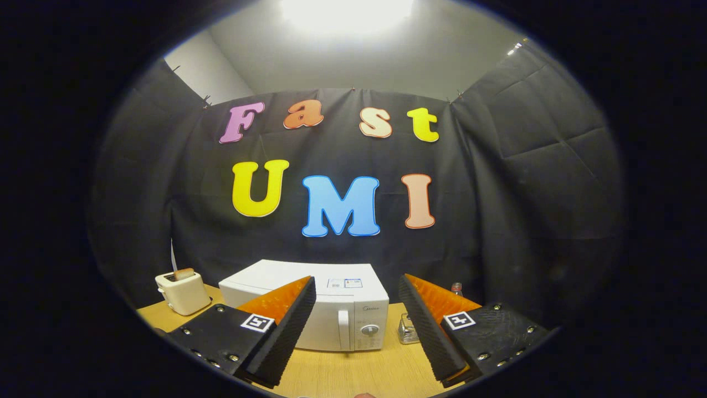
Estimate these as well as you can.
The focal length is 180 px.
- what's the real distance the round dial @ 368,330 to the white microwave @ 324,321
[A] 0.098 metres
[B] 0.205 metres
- A
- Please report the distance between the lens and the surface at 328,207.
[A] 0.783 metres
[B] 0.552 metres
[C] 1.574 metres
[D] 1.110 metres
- A
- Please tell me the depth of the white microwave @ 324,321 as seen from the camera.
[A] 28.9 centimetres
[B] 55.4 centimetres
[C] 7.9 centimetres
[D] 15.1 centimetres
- A
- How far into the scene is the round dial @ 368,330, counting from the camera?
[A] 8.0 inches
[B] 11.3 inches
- B
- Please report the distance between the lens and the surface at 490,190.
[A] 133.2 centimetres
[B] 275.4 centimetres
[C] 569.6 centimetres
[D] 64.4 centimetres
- D
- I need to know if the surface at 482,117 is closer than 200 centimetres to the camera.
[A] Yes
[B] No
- A
